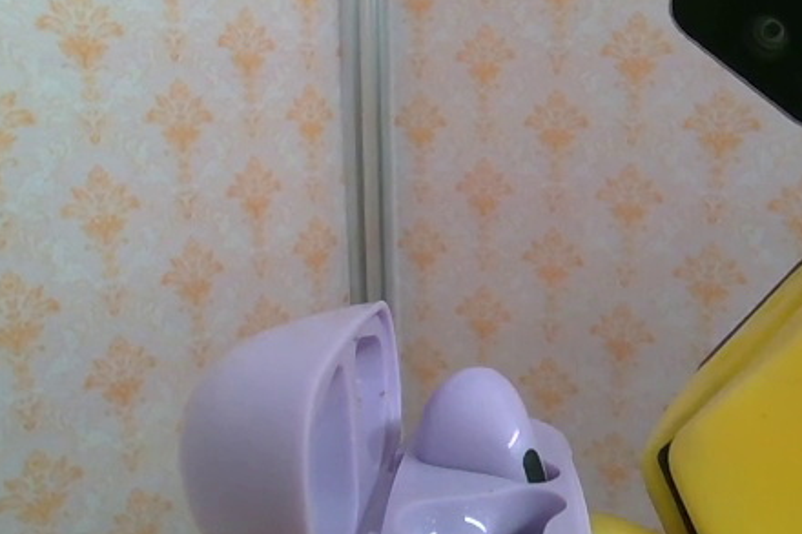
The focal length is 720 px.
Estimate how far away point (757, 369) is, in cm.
7.2
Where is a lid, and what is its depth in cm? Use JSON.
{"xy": [292, 420], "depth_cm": 5.5}
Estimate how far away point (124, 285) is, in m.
0.526
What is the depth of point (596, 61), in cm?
60.3
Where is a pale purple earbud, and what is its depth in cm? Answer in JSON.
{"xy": [474, 429], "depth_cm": 7.8}
